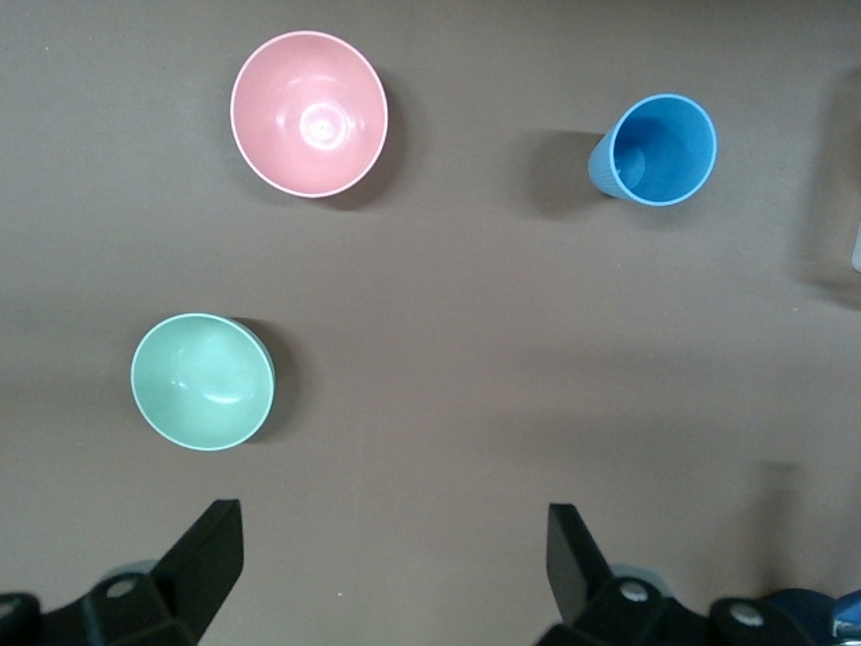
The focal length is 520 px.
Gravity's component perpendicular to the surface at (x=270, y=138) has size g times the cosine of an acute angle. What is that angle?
approx. 46°
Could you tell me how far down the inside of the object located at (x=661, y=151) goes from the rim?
approx. 11 cm
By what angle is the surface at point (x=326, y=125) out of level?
approx. 3°
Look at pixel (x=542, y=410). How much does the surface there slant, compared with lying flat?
approx. 0°
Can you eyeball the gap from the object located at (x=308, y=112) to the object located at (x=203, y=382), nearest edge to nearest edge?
approx. 14 cm
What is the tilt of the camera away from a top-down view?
approx. 10°
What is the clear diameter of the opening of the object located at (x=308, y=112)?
approx. 12 cm
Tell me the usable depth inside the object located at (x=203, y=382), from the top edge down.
approx. 5 cm
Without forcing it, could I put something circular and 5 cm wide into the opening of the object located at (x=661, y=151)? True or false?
true
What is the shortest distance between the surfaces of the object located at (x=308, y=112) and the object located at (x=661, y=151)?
approx. 18 cm
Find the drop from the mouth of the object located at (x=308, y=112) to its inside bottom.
approx. 4 cm
